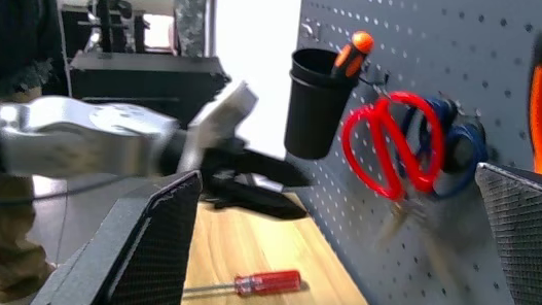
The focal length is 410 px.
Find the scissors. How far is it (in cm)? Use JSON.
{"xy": [375, 114], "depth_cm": 34.7}
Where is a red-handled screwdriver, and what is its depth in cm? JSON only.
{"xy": [271, 282], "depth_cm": 51.8}
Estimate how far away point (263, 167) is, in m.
0.377
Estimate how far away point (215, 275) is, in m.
0.539
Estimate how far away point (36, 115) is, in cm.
33.8
